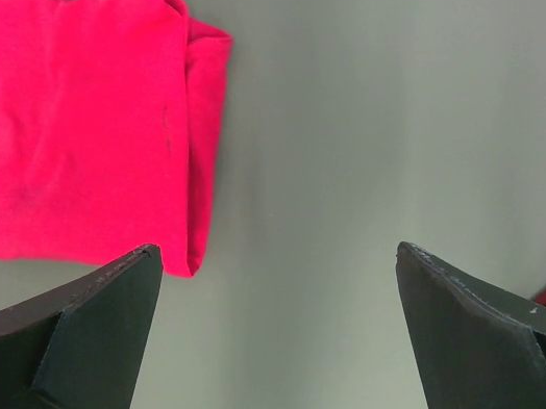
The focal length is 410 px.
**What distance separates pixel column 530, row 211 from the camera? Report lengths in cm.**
28.6 centimeters

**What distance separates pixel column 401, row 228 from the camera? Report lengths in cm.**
29.8 centimeters

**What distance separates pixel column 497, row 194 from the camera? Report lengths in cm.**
28.8 centimeters

